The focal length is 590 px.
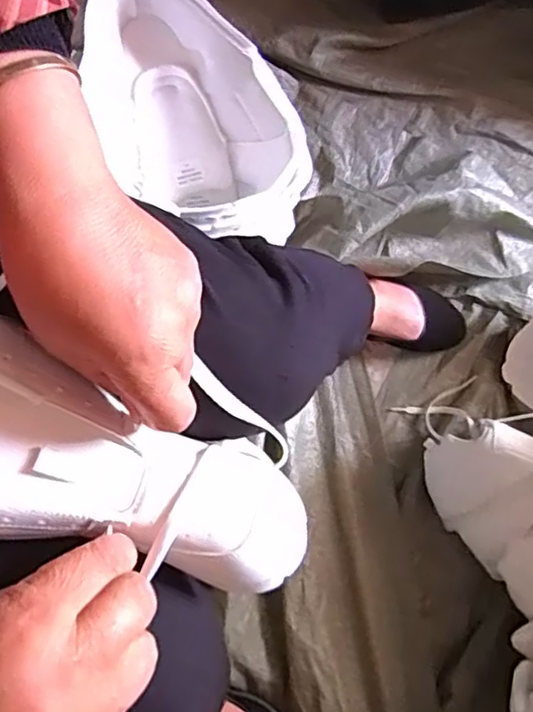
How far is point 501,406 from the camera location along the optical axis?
0.82 meters

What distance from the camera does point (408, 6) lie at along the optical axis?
0.88 metres

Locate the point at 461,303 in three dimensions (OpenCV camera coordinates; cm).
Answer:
(26.1, -8.8, 83.6)

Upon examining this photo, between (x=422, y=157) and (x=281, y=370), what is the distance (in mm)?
625

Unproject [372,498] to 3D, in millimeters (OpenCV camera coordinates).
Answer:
(127, 165, 810)

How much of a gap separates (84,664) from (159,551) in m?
0.07

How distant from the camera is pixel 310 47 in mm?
809

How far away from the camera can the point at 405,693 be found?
2.558ft

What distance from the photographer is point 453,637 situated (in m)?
0.80

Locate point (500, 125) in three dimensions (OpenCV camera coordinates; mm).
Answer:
(342, -354, 859)

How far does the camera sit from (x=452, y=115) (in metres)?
0.85

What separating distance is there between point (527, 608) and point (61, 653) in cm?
66.1

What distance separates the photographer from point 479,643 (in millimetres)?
793

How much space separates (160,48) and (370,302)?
1.183 ft

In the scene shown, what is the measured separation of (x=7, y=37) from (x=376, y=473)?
0.69 metres

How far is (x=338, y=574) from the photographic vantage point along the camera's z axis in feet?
2.59

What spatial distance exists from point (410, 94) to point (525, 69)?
18.2 centimetres

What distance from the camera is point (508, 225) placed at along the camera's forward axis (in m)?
0.83
